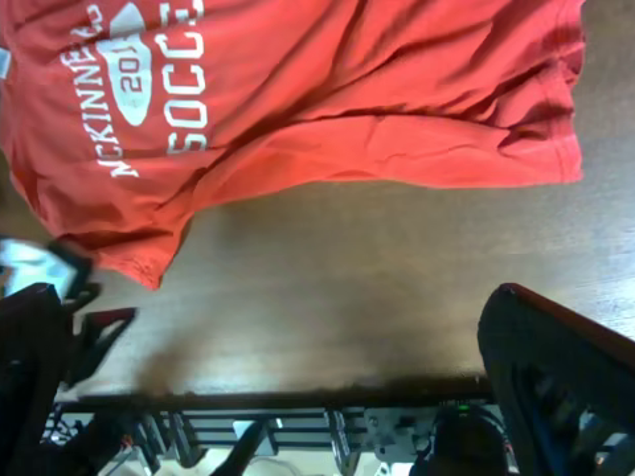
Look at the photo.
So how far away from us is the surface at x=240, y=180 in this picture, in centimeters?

45.7 cm

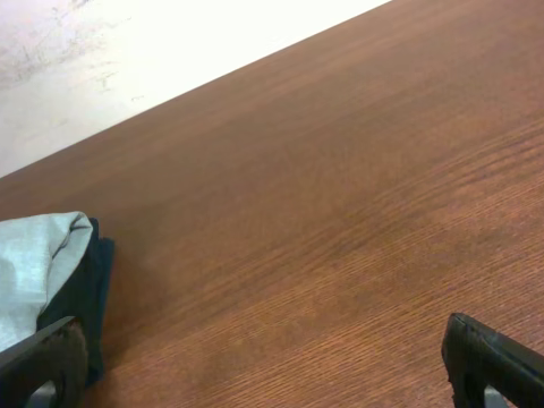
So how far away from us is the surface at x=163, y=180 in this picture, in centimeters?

42.7 cm

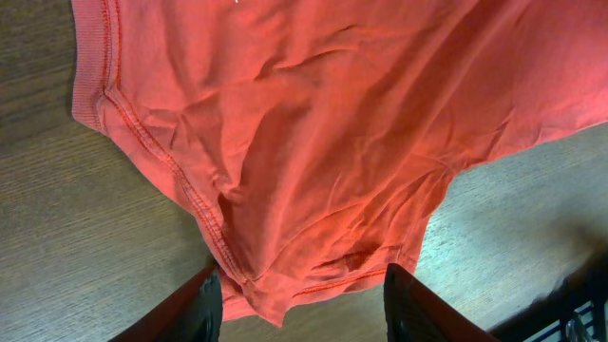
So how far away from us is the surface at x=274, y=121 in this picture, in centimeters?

20.9 cm

